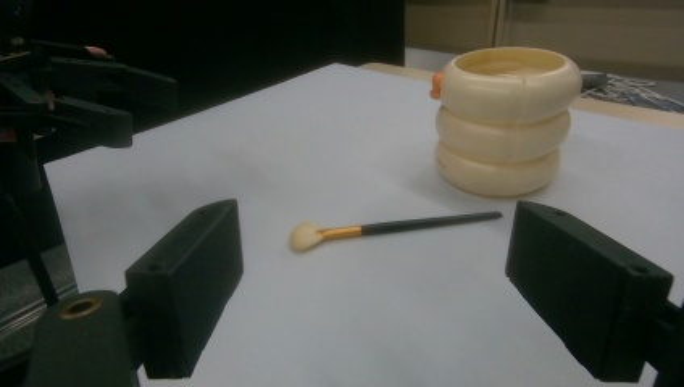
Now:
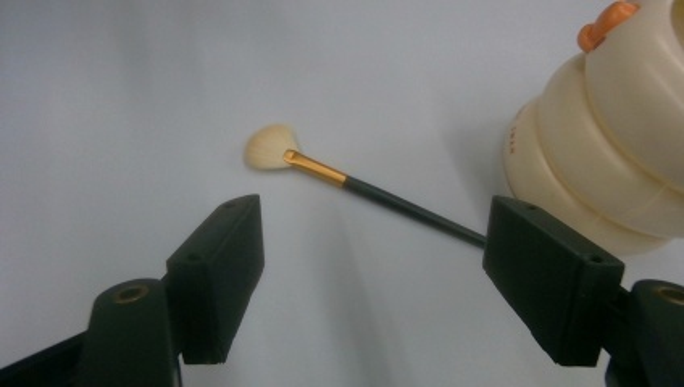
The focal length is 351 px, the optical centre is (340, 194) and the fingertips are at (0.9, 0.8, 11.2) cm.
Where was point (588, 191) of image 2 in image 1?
[490, 153]
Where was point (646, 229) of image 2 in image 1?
[534, 154]
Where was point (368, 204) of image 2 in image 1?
[384, 236]
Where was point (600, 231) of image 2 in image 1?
[517, 174]
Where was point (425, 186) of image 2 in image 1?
[409, 210]
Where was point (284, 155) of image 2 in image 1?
[316, 234]
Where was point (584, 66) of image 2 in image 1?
[444, 105]
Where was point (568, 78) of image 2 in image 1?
[442, 115]
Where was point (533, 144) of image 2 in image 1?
[452, 156]
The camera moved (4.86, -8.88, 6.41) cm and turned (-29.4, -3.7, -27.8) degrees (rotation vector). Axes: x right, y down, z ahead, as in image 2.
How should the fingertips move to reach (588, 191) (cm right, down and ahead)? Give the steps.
Same point in image 1: (490, 153)
Lens distortion: small
With the camera's turn undone = (490, 153) rotated by (29.4, 3.7, 27.8) degrees = (593, 49)
Shift in y = 49 − 191 = -142 px
Pixels from centre = 49 − 194 = -145 px
Depth = (focal length × move down − pixels from centre × move ahead) ÷ shift = (351 × (-8.88) − (-145) × 6.41) ÷ (-142) = (-3116.88 − (-929.45)) ÷ (-142) = -2187.43 ÷ (-142) = 15.4 cm
Right of the camera = (x − centre x) × depth ÷ focal length = (588 − 340) × 15.4 ÷ 351 = 10.9 cm
Down from the camera = (y − centre y) × depth ÷ focal length = (191 − 194) × 15.4 ÷ 351 = -0.1 cm
Offset = (right, down, depth) − fingertips = (10.9, -0.1, 15.4) − (0.9, 0.8, 11.2) = (10.0, -0.9, 4.2) cm
Would closing now pinch that exact spot? no
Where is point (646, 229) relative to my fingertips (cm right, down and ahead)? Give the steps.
Same point in image 1: (534, 154)
Lens distortion: small
With the camera's turn undone = (534, 154) rotated by (29.4, 3.7, 27.8) degrees = (636, 75)
Shift in y = 75 − 229 = -154 px
Pixels from centre = 75 − 194 = -119 px
Depth = (focal length × move down − pixels from centre × move ahead) ÷ shift = (351 × (-8.88) − (-119) × 6.41) ÷ (-154) = (-3116.88 − (-762.79)) ÷ (-154) = -2354.09 ÷ (-154) = 15.3 cm
Right of the camera ≈ 13.5 cm
Down from the camera ≈ 1.5 cm
Offset = (right, down, depth) − fingertips = (13.5, 1.5, 15.3) − (0.9, 0.8, 11.2) = (12.6, 0.7, 4.1) cm
Would closing now pinch that exact spot? no
